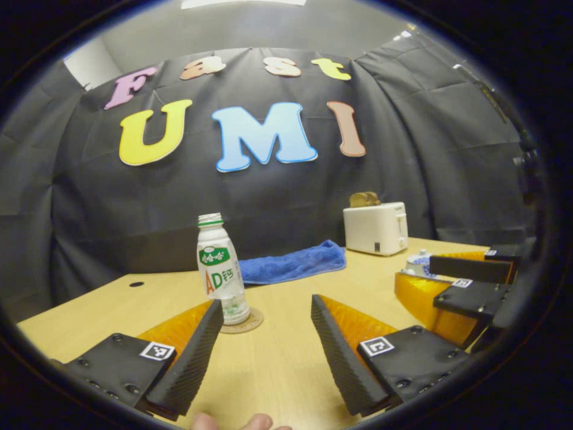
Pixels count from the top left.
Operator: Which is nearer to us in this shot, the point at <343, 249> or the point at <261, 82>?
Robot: point at <343, 249>
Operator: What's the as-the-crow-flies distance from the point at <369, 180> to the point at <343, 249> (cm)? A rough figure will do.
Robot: 40
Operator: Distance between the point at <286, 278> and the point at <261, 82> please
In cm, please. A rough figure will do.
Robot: 96
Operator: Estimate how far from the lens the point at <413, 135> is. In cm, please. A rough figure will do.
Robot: 78
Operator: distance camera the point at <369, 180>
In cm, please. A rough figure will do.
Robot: 80
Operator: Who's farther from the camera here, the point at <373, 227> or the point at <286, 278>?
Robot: point at <373, 227>
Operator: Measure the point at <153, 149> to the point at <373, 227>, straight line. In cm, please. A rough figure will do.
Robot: 88
